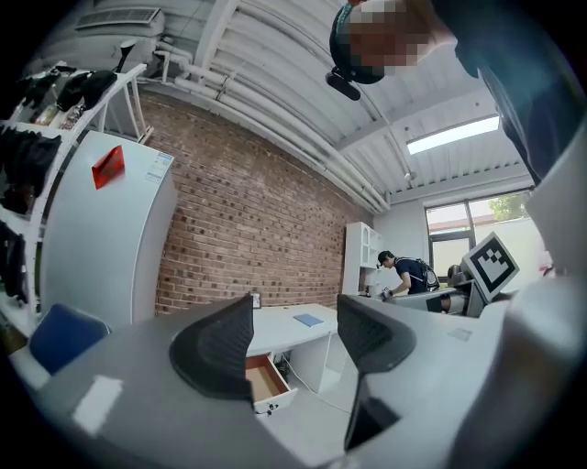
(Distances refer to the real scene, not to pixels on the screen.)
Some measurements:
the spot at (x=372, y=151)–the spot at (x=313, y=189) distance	1.132 meters.
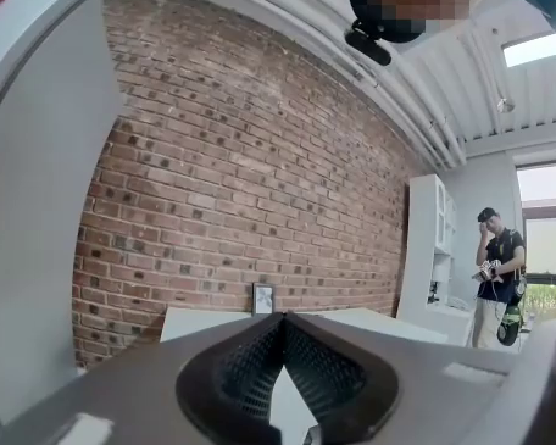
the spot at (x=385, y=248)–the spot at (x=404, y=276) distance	0.345 meters.
